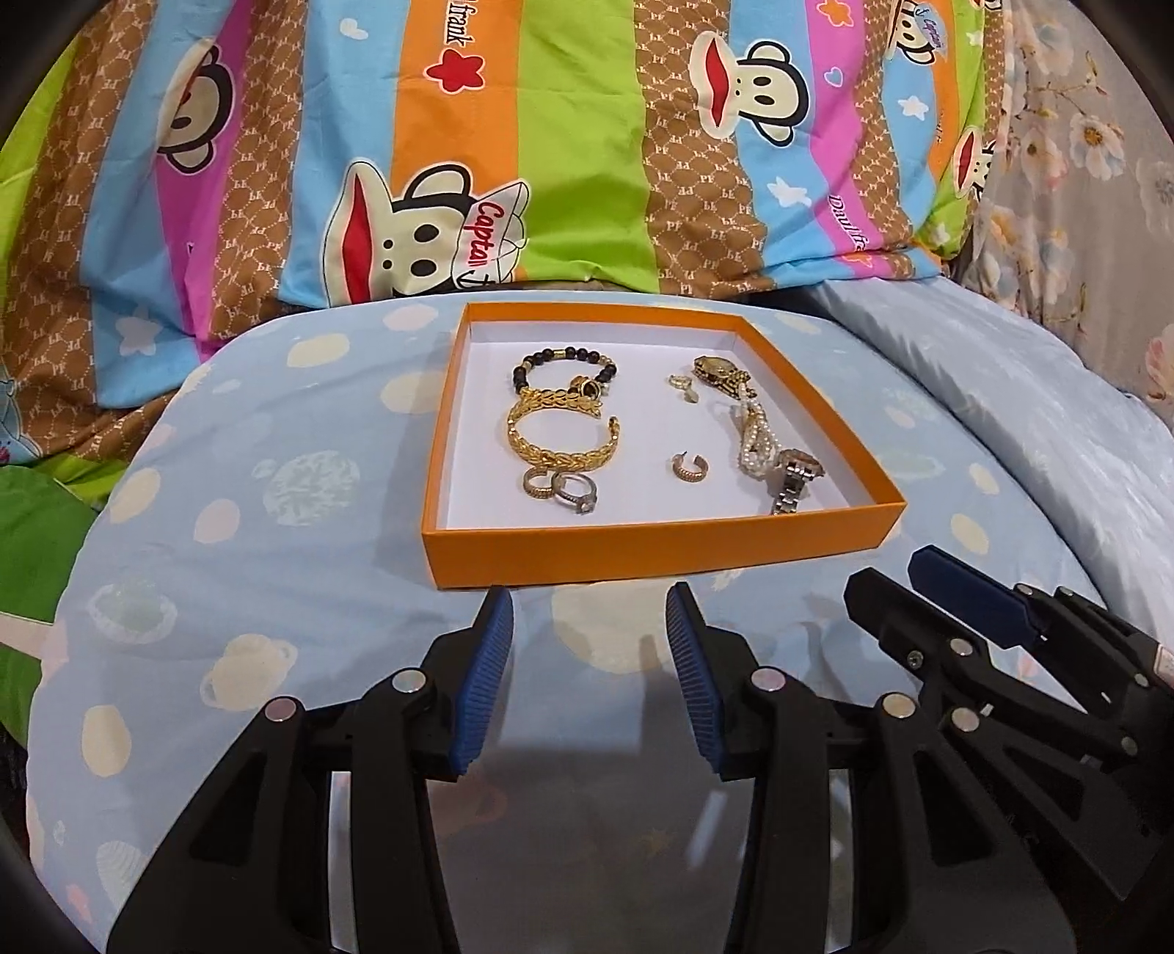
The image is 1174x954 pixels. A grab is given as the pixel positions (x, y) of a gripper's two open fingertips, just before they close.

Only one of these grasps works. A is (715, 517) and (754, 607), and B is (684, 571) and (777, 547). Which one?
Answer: A

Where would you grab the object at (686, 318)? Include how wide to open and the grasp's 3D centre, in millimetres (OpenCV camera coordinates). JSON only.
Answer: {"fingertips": [[409, 411], [500, 414]], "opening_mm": 51, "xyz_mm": [-70, -34, 231]}

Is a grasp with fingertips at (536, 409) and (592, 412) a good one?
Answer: No

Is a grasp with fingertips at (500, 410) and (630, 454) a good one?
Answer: Yes

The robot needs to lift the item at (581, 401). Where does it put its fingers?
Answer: [[497, 405], [632, 418]]

